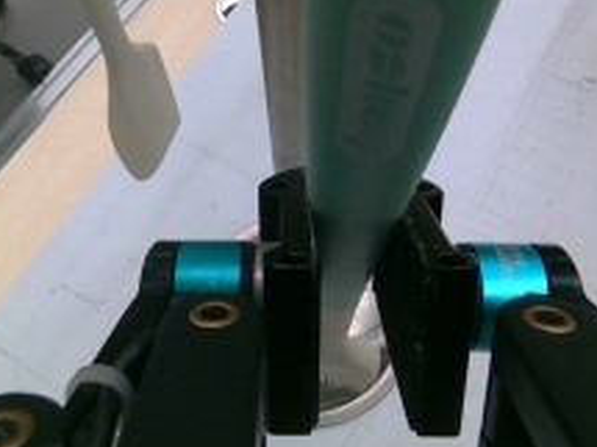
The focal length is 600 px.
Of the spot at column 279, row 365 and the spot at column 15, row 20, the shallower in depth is the spot at column 279, row 365.
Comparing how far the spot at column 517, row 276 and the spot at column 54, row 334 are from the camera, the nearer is the spot at column 517, row 276.
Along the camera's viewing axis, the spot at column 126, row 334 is 7.7 cm out.
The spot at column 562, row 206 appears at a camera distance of 44.2 cm.
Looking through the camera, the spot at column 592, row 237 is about 43.3 cm away.
